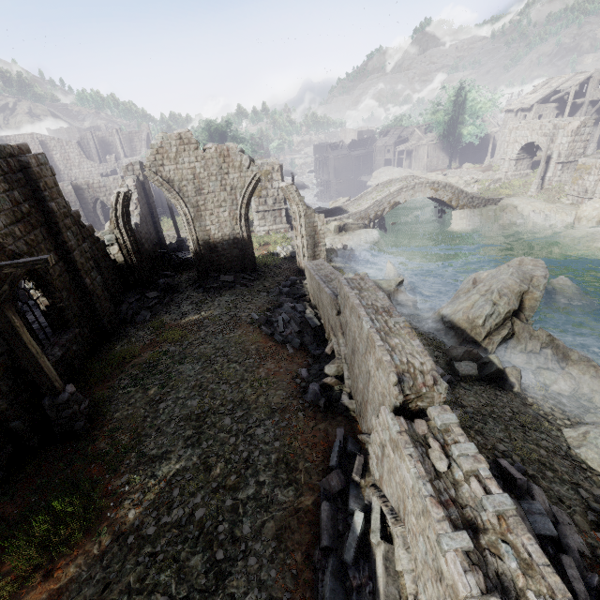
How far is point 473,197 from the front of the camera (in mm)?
31969

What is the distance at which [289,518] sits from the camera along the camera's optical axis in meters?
5.50

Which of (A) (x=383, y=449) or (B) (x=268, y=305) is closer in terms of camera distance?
(A) (x=383, y=449)

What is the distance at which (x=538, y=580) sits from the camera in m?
2.69

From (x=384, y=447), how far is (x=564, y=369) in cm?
997

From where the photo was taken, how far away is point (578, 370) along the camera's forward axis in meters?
10.3

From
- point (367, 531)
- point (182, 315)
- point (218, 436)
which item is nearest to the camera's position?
point (367, 531)

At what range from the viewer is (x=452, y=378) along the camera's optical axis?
939 cm

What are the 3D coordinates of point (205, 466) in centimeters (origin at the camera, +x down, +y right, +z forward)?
(370, -210, 668)

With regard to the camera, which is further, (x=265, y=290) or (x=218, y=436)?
(x=265, y=290)

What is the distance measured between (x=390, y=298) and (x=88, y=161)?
5435 cm

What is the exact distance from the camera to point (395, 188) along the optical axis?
29797mm

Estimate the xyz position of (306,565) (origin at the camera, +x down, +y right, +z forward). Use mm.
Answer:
(4264, 98, 4812)

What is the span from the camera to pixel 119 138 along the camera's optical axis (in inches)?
2137

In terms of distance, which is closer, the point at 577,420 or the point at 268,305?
the point at 577,420

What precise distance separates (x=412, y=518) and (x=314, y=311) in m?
8.95

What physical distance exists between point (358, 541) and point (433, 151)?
67.0 metres

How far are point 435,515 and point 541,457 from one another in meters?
5.61

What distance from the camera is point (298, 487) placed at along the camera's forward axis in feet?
19.7

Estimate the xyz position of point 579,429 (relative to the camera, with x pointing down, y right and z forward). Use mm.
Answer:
(3397, 7320, 7848)

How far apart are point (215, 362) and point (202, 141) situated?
51895 mm

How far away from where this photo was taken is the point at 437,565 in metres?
3.08

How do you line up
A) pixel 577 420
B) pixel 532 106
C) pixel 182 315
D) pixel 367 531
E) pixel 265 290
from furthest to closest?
pixel 532 106 > pixel 265 290 > pixel 182 315 > pixel 577 420 > pixel 367 531
